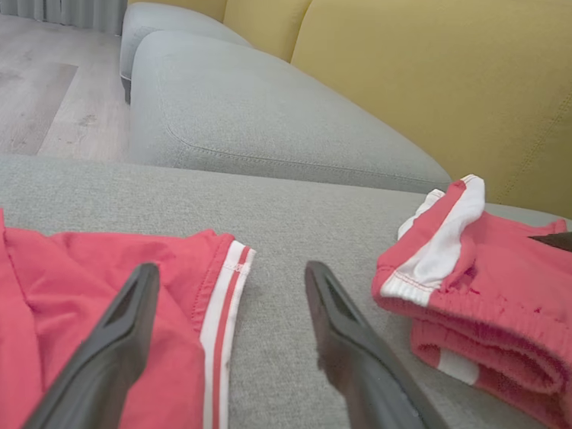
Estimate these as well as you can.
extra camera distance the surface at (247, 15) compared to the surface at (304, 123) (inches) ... 54.9
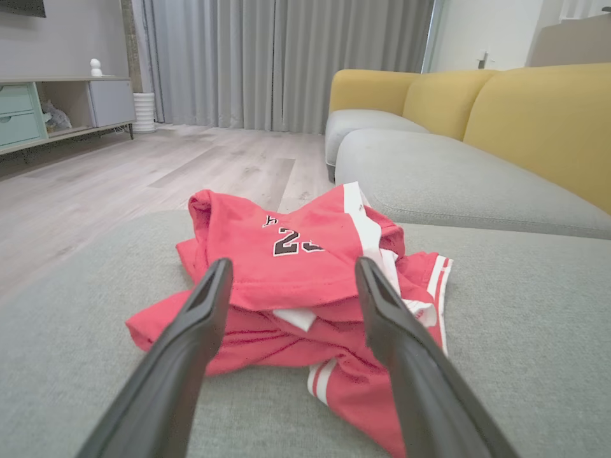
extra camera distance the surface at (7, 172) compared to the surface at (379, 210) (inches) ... 40.3
